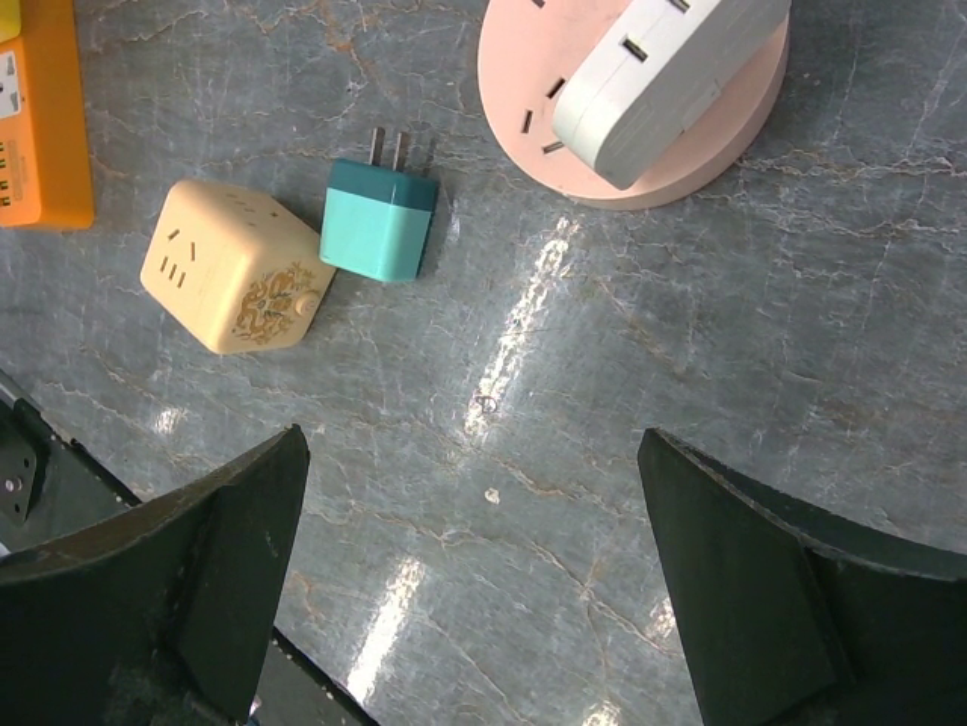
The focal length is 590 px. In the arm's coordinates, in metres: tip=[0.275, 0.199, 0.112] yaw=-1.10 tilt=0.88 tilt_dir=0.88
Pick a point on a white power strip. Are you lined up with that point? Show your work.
White power strip: pixel (656, 71)
Going straight down, the gripper lands at: (584, 397)
Error right in the image ≈ 0.042 m
Error up in the image ≈ 0.087 m
Image right, in the arm's axes = (cos(yaw), sin(yaw)) = (cos(-1.10), sin(-1.10)) = (0.454, -0.891)
Image up, in the arm's axes = (-sin(yaw), cos(yaw)) = (0.891, 0.454)
Move = error right · image right + error up · image up = 0.042 · (0.454, -0.891) + 0.087 · (0.891, 0.454) = (0.097, 0.002) m
Target = tip + move = (0.275, 0.199) + (0.097, 0.002) = (0.372, 0.201) m
Distance to move = √(0.097² + 0.002²) = 0.097 m
Lined up (within 0.02 m)? 0.097 ≥ 0.02, so no
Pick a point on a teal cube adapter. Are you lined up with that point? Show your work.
Teal cube adapter: pixel (378, 215)
Going straight down, the gripper lands at: (584, 397)
Error right in the image ≈ -0.078 m
Error up in the image ≈ 0.074 m
Image right, in the arm's axes = (cos(yaw), sin(yaw)) = (cos(-1.10), sin(-1.10)) = (0.454, -0.891)
Image up, in the arm's axes = (-sin(yaw), cos(yaw)) = (0.891, 0.454)
Move = error right · image right + error up · image up = -0.078 · (0.454, -0.891) + 0.074 · (0.891, 0.454) = (0.031, 0.103) m
Target = tip + move = (0.275, 0.199) + (0.031, 0.103) = (0.306, 0.302) m
Distance to move = √(0.031² + 0.103²) = 0.108 m
Lined up (within 0.02 m)? 0.108 ≥ 0.02, so no
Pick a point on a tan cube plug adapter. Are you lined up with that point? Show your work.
Tan cube plug adapter: pixel (233, 265)
Going straight down, the gripper lands at: (584, 397)
Error right in the image ≈ -0.128 m
Error up in the image ≈ 0.054 m
Image right, in the arm's axes = (cos(yaw), sin(yaw)) = (cos(-1.10), sin(-1.10)) = (0.454, -0.891)
Image up, in the arm's axes = (-sin(yaw), cos(yaw)) = (0.891, 0.454)
Move = error right · image right + error up · image up = -0.128 · (0.454, -0.891) + 0.054 · (0.891, 0.454) = (-0.010, 0.139) m
Target = tip + move = (0.275, 0.199) + (-0.010, 0.139) = (0.265, 0.338) m
Distance to move = √((-0.010)² + 0.139²) = 0.139 m
Lined up (within 0.02 m)? 0.139 ≥ 0.02, so no
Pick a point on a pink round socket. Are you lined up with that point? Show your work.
Pink round socket: pixel (535, 41)
Going straight down, the gripper lands at: (584, 397)
Error right in the image ≈ -0.008 m
Error up in the image ≈ 0.127 m
Image right, in the arm's axes = (cos(yaw), sin(yaw)) = (cos(-1.10), sin(-1.10)) = (0.454, -0.891)
Image up, in the arm's axes = (-sin(yaw), cos(yaw)) = (0.891, 0.454)
Move = error right · image right + error up · image up = -0.008 · (0.454, -0.891) + 0.127 · (0.891, 0.454) = (0.110, 0.065) m
Target = tip + move = (0.275, 0.199) + (0.110, 0.065) = (0.385, 0.264) m
Distance to move = √(0.110² + 0.065²) = 0.128 m
Lined up (within 0.02 m)? 0.128 ≥ 0.02, so no
